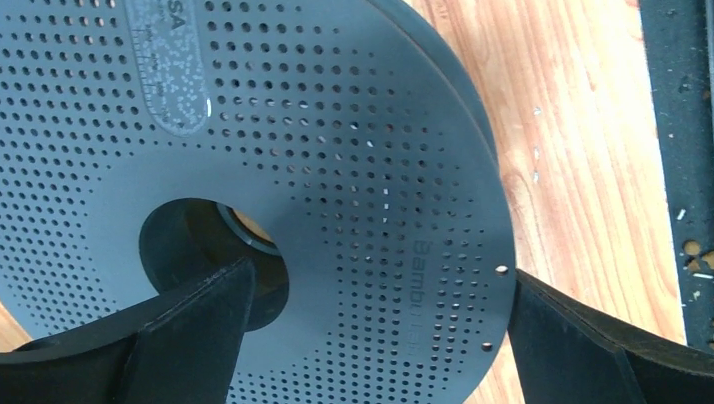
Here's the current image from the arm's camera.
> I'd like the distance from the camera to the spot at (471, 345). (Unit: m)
0.138
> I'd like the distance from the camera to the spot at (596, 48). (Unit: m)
0.152
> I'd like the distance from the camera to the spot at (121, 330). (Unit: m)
0.084
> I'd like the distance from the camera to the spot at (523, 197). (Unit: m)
0.181
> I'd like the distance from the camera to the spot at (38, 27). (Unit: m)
0.122
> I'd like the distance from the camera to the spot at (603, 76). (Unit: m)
0.155
